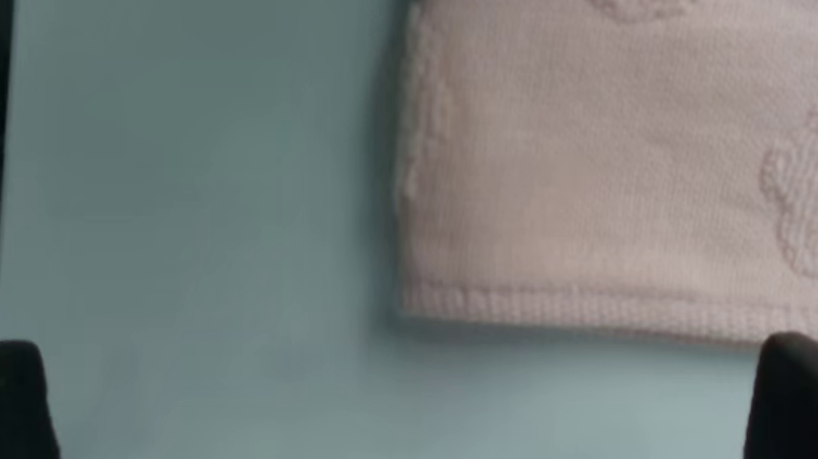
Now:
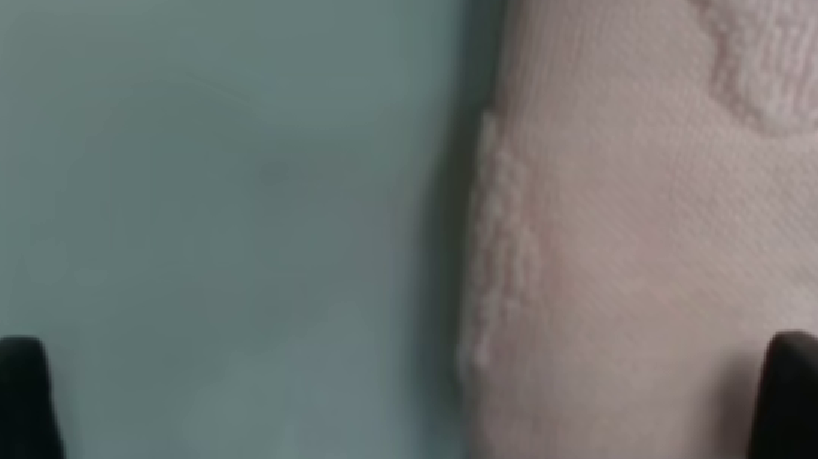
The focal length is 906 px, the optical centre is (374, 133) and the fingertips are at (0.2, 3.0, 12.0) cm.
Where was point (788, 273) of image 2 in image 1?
[646, 135]
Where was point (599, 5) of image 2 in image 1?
out of view
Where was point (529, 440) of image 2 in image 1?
[447, 255]
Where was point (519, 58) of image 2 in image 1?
out of view
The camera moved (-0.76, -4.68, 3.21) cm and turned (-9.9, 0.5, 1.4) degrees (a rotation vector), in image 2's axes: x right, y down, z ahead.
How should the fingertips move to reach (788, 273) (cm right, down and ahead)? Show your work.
In image 1: (646, 135)
Lens distortion: small
Corrected for the turn = (646, 135) rotated by (9.9, -0.5, -1.4) degrees = (640, -30)
Shift in y = -30 - 273 = -303 px
Pixels from centre = -30 - 133 = -163 px
Depth = (focal length * move down - pixels from centre * move ahead) / shift = (906 * (-4.68) - (-163) * 3.21) / (-303) = (-4240.08 - (-523.23)) / (-303) = -3716.85 / (-303) = 12.3 cm
Right of the camera = (x - centre x) * depth / focal length = (788 - 374) * 12.3 / 906 = 5.6 cm
Down from the camera = (y - centre y) * depth / focal length = (273 - 133) * 12.3 / 906 = 1.9 cm
From the fingertips = (right, down, depth) - fingertips = (5.6, 1.9, 12.3) - (0.2, 3.0, 12.0) = (5.4, -1.1, 0.3) cm
Between the fingers? no
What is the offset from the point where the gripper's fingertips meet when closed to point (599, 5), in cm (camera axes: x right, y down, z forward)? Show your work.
In image 1: out of view, so can't triangulate
Depth by eye ~ 10.9 cm
Right of the camera = (x - centre x) * depth / focal length = (599 - 374) * 10.9 / 906 = 2.7 cm
Down from the camera = (y - centre y) * depth / focal length = (5 - 133) * 10.9 / 906 = -1.5 cm
From the fingertips = (right, down, depth) - fingertips = (2.7, -1.5, 10.9) - (0.2, 3.0, 12.0) = (2.5, -4.5, -1.1) cm
Between the fingers? no
